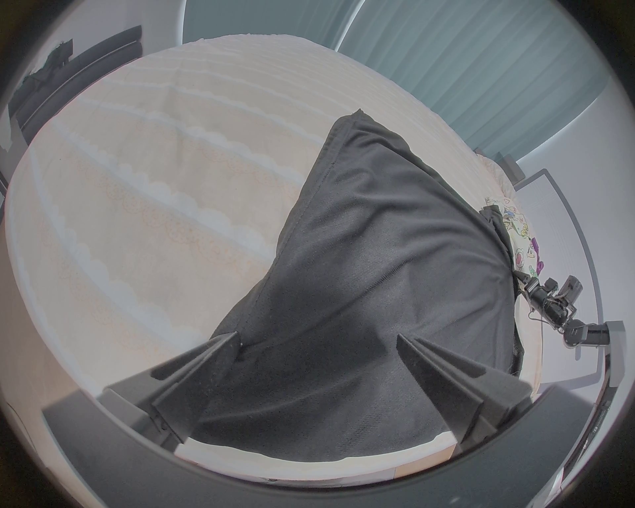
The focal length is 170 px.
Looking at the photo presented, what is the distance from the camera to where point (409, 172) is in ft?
0.728

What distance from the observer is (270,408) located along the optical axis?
0.077 meters

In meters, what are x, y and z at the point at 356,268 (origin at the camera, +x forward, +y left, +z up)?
(0.129, -0.030, -0.011)

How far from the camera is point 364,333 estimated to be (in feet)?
0.372

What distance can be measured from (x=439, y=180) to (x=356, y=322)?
309 millimetres

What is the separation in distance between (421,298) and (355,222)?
9.9 centimetres

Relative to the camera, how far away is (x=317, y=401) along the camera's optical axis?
8.7 centimetres

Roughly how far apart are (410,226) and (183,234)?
8.42 inches

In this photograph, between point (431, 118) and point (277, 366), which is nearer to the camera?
point (277, 366)

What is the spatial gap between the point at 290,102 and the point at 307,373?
317 millimetres

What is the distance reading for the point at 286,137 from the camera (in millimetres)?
168

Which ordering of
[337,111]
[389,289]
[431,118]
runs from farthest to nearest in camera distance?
[431,118] → [337,111] → [389,289]

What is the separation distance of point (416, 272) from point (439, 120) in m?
1.098

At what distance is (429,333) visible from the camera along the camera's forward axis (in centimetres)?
13.7

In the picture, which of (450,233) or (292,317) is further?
(450,233)

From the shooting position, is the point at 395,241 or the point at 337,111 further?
the point at 337,111

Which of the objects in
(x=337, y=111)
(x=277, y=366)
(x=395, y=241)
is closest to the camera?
(x=277, y=366)

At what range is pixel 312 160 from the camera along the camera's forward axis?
0.167 meters

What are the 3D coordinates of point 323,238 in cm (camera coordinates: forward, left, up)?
(12.8, -0.6, 1.1)

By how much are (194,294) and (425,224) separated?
9.68 inches

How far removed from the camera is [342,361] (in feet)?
0.328

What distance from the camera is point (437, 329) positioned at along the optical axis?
0.143 meters

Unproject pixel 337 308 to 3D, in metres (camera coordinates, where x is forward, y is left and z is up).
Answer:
(0.113, -0.015, -0.036)
